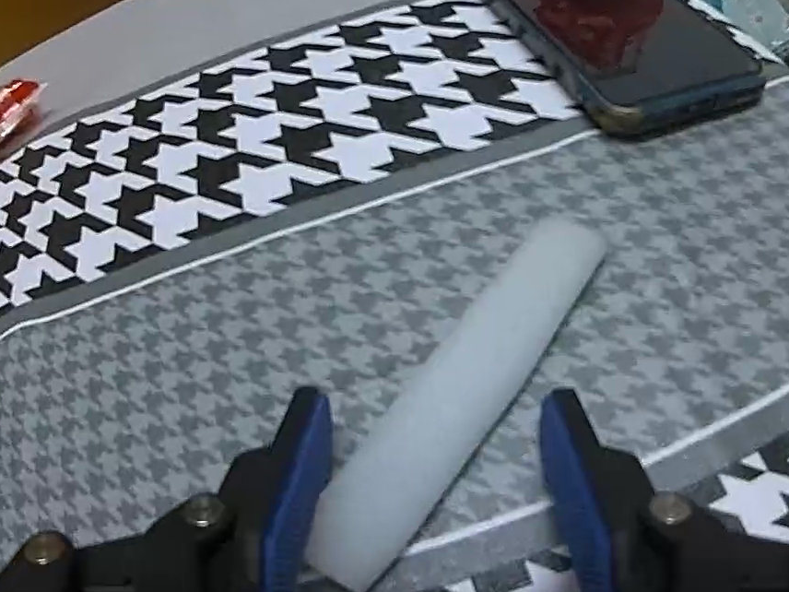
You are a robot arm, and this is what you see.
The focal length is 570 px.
I'm about to grab the white foam stick at (394, 479). How wide is it?
22 mm
Out of the white foam stick at (394, 479) and the whole dark phone at (630, 51), which is closer in?
[A] the whole dark phone
[B] the white foam stick
[B] the white foam stick
How far is the white foam stick at (394, 479) to the whole dark phone at (630, 51)?
[A] 734 mm
[B] 81 mm
[C] 352 mm
[D] 169 mm
[D] 169 mm
